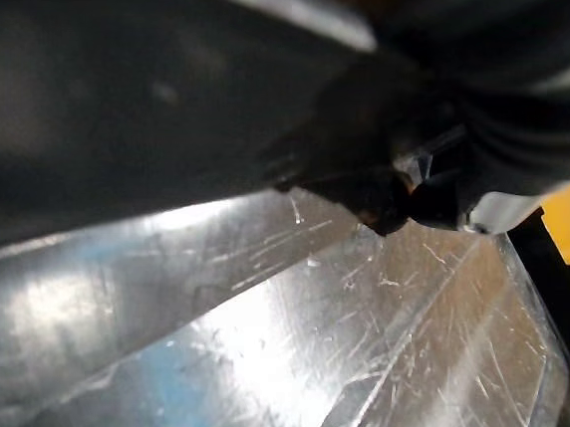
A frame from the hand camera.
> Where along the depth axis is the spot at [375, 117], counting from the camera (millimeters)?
62 millimeters
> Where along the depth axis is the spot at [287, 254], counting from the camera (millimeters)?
69 millimeters
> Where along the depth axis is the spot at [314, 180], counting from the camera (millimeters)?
80 millimeters
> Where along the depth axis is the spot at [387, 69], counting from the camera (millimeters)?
49 millimeters
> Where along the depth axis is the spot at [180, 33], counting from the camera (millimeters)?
32 millimeters
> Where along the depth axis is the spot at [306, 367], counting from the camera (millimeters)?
63 millimeters
